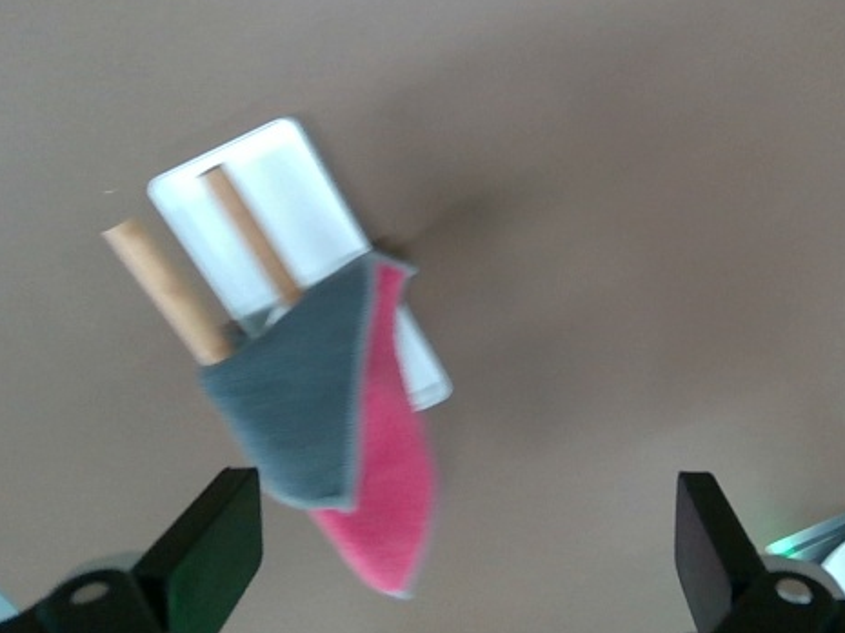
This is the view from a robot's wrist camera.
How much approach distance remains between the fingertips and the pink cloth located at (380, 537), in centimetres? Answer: approx. 22.8 centimetres
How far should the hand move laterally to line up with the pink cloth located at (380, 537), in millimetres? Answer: left by 69 millimetres
